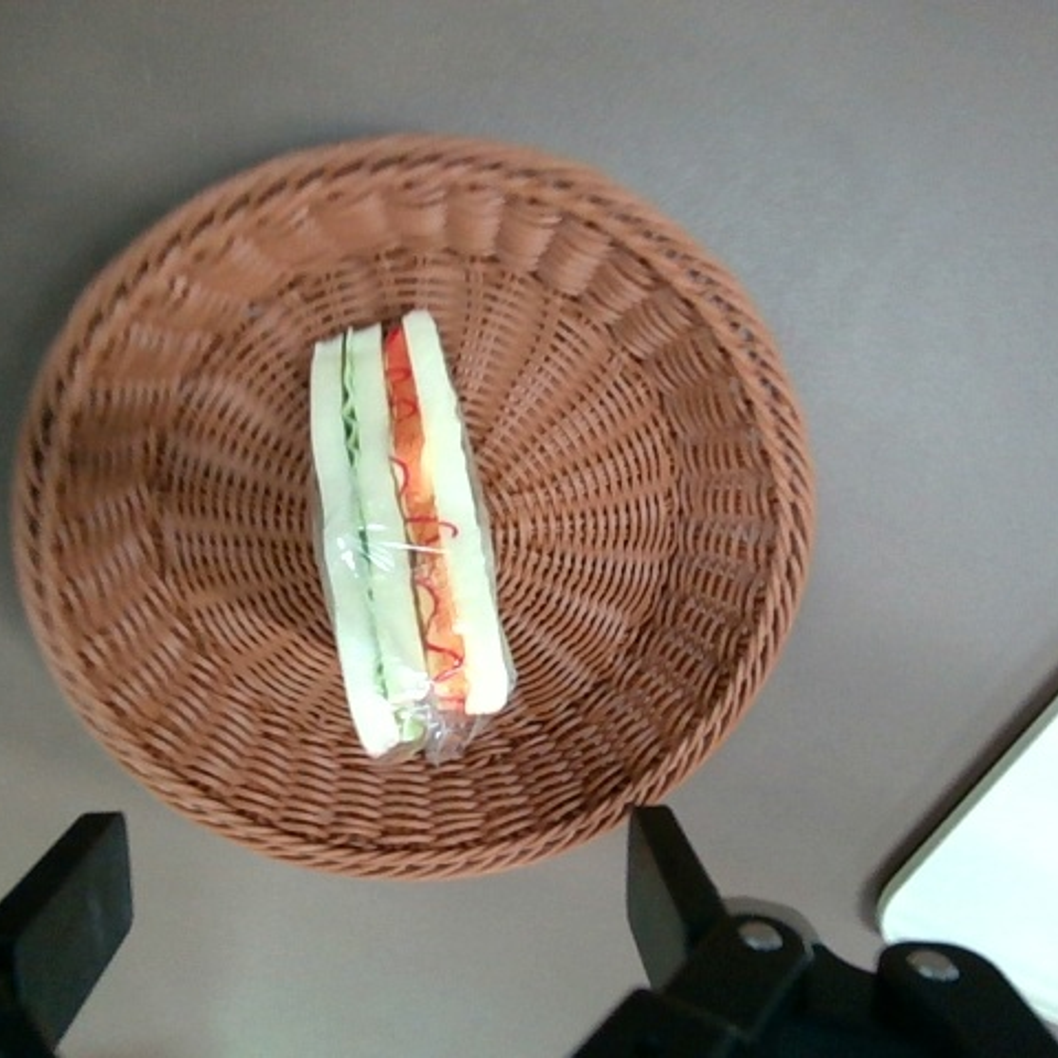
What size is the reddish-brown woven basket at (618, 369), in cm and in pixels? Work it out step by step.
True size ≈ 28.5 cm
Opposite edges: (16, 506), (810, 506)
Size in pixels = 810 - 16 = 794 px
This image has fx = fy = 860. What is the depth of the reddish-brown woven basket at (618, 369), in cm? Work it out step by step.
Distance = focal length * true size / size in pixels = 860 * 28.5 / 794 = 30.9 cm
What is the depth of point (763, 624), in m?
0.335
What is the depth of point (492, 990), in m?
0.471
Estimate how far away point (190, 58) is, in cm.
29.6
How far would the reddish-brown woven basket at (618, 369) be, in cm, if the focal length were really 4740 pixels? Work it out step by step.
Distance = focal length * true size / size in pixels = 4740 * 28.5 / 794 = 170.1 cm
